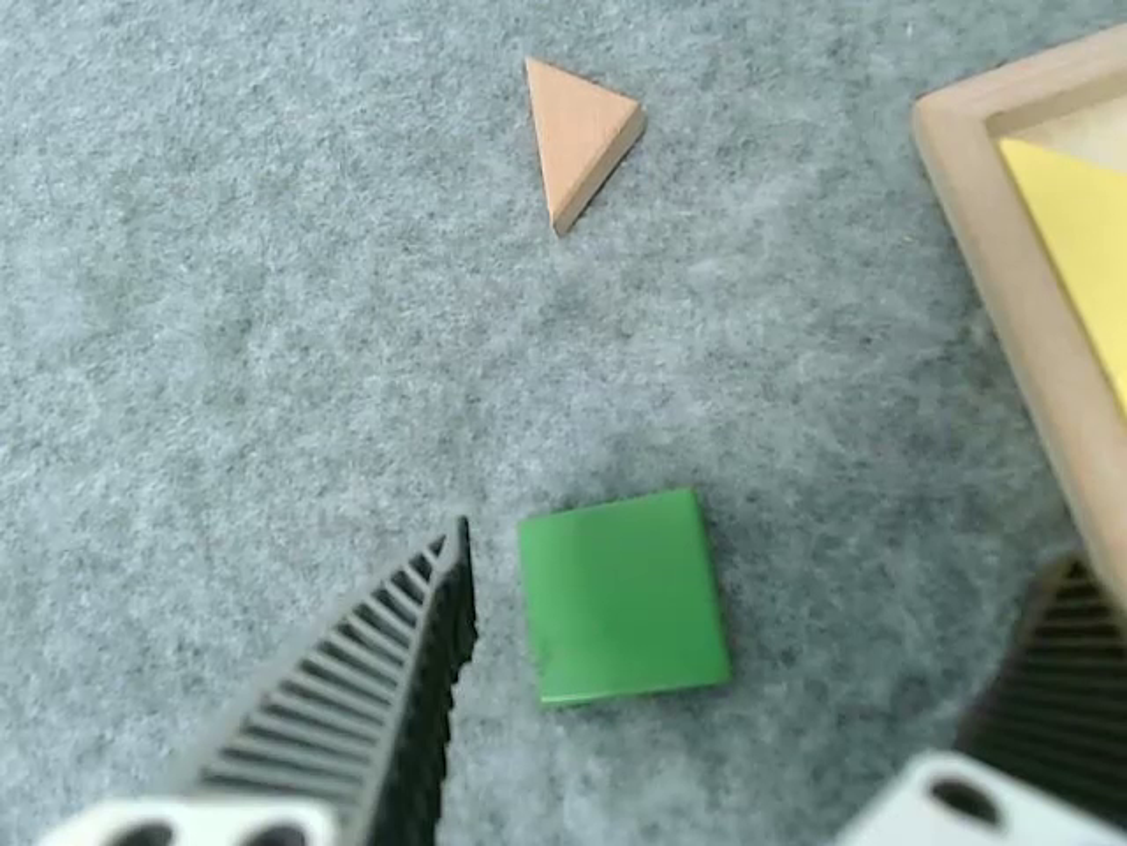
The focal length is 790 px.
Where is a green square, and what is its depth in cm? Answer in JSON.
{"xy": [622, 594], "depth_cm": 14.5}
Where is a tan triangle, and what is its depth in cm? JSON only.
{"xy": [581, 127], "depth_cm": 17.8}
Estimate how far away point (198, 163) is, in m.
0.21
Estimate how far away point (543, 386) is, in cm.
17.0
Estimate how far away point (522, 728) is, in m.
0.15
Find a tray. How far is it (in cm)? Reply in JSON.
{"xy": [997, 247], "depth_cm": 14.0}
